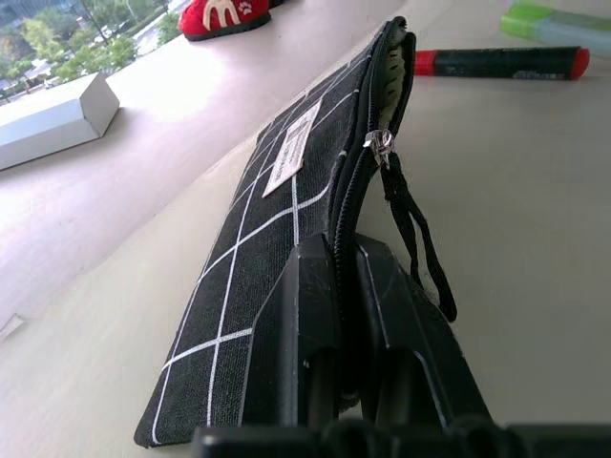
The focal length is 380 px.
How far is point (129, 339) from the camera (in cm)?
18.5
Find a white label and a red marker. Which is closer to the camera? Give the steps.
White label: at (297, 147), depth ~ 15.3 cm
Red marker: at (501, 64), depth ~ 23.8 cm
Comparison: 15.3 < 23.8
Answer: white label
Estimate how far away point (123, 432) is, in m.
0.15
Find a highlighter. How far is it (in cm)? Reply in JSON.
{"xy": [558, 21], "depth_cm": 25.7}
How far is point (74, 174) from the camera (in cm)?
33.6
